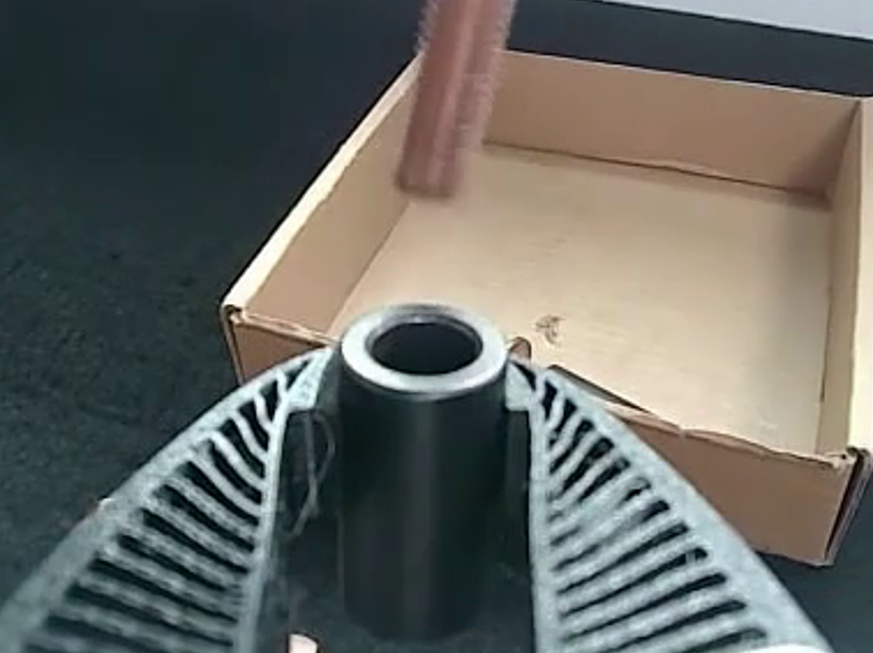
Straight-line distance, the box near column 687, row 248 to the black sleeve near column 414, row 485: 24.1 cm.
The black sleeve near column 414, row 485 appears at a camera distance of 11.8 cm.
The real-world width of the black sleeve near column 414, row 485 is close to 1.9 cm.
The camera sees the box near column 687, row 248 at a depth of 34.4 cm.
